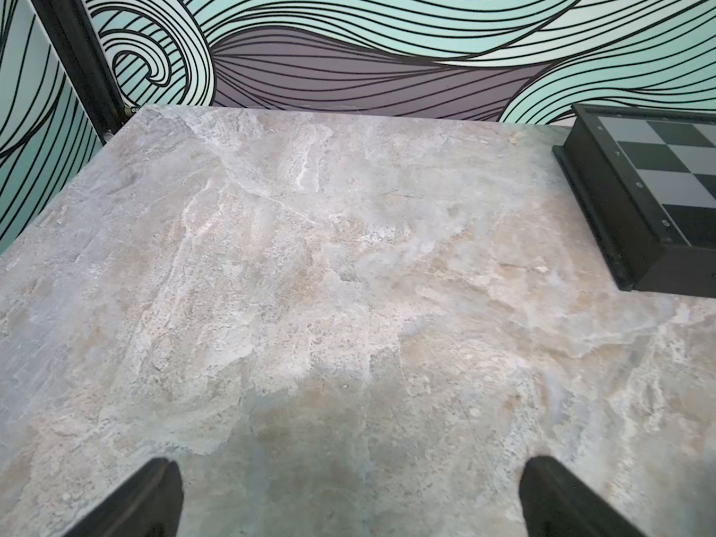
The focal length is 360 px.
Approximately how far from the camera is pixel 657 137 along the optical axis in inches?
11.80

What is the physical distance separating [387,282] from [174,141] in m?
0.266

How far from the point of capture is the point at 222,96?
41.5cm

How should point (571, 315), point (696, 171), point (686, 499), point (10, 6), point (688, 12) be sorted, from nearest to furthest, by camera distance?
point (686, 499), point (571, 315), point (696, 171), point (10, 6), point (688, 12)

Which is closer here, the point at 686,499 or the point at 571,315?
the point at 686,499

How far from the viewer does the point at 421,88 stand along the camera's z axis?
1.305 ft

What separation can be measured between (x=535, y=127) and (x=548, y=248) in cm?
19.2

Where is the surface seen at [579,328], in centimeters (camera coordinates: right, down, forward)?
(13.6, 3.5, 22.4)

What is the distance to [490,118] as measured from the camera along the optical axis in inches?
16.24

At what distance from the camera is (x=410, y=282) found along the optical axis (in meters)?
0.244

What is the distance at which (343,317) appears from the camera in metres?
0.223

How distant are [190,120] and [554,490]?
1.407 feet

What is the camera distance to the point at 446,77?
0.390 meters

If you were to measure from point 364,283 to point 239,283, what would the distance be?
0.084 meters

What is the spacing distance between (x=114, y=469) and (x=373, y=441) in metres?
0.122

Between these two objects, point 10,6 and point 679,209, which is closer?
point 679,209

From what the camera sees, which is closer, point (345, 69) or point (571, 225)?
point (571, 225)

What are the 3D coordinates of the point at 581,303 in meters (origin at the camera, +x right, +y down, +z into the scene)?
(0.146, 0.021, 0.237)

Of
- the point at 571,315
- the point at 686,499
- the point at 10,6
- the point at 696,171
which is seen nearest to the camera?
the point at 686,499

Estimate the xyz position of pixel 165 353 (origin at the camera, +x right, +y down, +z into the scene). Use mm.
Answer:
(-111, 46, 203)

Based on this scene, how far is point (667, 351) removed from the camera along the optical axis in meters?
0.215

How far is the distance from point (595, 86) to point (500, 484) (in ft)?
1.327

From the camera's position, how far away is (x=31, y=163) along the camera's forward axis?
0.333 metres
